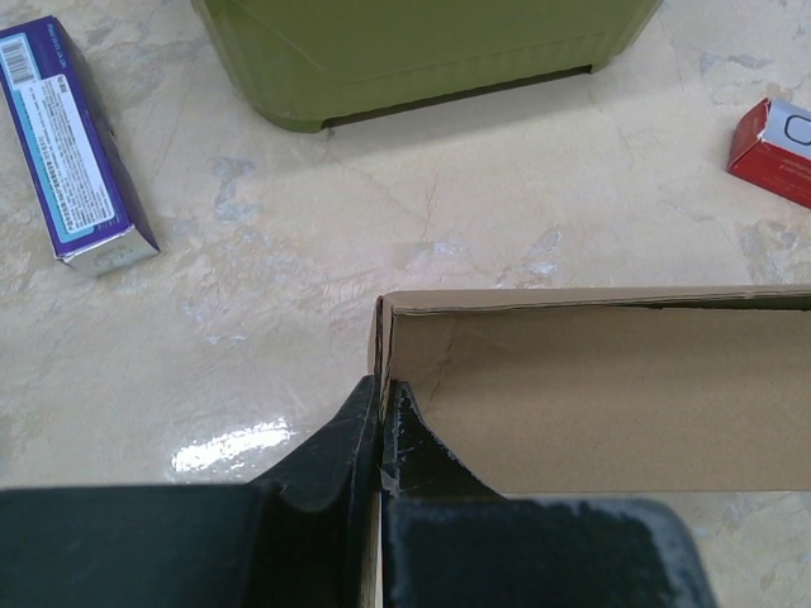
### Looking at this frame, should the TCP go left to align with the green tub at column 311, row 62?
yes

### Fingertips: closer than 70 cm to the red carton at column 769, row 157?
yes

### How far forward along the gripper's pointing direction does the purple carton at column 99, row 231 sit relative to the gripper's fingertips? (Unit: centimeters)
Still 16.1 cm.

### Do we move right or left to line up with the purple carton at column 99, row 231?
From what I can see, left.

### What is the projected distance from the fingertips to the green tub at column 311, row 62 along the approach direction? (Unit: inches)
Looks like 9.2 in.

